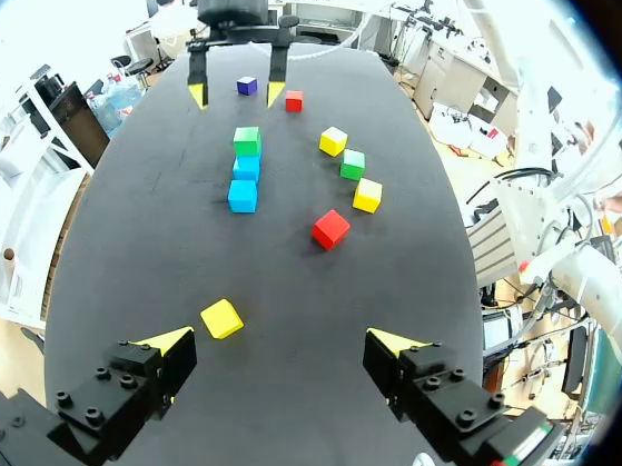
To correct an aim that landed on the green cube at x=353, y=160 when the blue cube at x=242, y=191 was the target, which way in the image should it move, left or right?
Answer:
left
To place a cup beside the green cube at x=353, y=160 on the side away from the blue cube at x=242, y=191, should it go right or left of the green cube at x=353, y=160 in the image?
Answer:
right
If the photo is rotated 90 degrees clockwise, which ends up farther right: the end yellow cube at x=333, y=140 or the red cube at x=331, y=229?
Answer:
the end yellow cube
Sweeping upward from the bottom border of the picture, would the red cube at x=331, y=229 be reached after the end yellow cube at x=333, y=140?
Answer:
no
